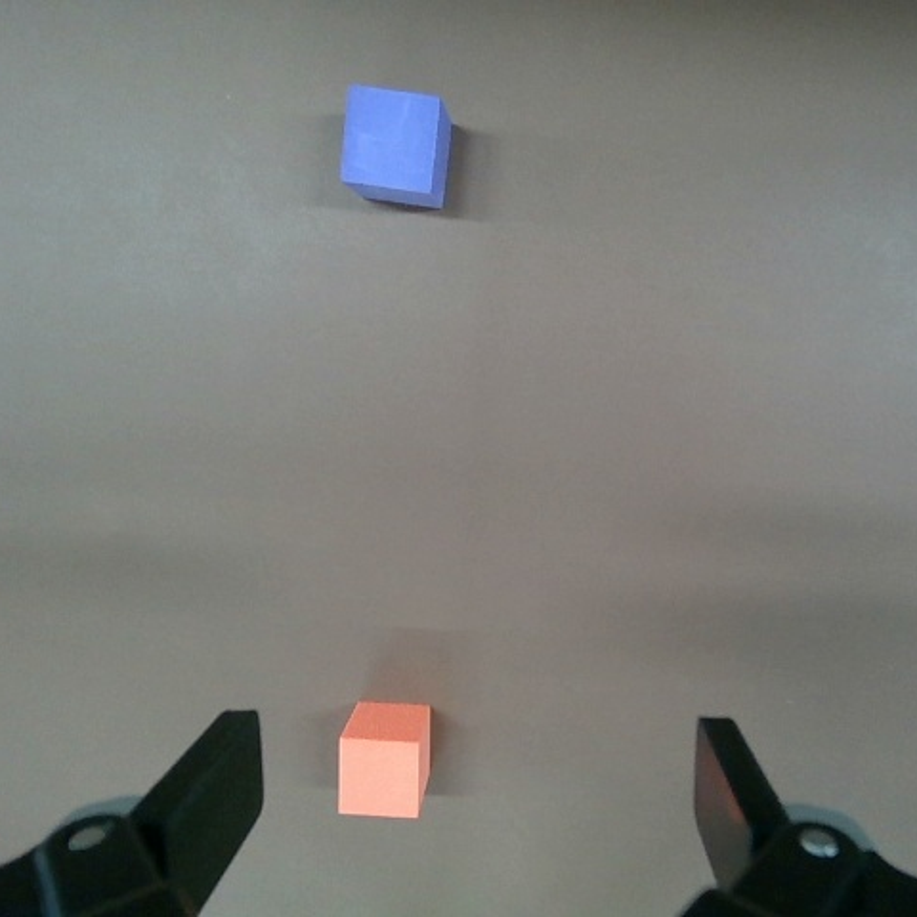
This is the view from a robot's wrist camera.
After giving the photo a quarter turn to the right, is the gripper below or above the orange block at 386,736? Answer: below
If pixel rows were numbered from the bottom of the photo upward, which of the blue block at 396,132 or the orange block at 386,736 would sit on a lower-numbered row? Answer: the orange block
